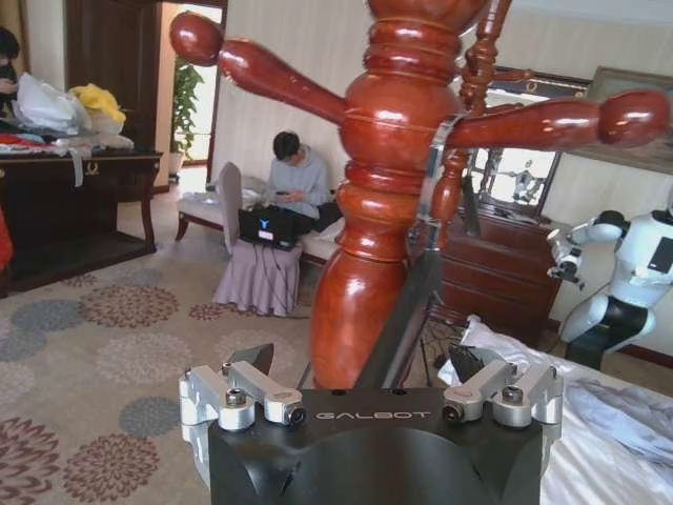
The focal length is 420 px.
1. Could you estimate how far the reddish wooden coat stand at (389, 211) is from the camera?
30.2 cm or so.
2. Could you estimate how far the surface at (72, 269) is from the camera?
268.1 cm or so.
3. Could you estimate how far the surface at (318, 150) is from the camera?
372.1 cm or so.
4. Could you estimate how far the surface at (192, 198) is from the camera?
349.8 cm or so.
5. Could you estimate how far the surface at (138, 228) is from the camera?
373.7 cm or so.
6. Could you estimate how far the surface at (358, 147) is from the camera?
29.5 cm or so.
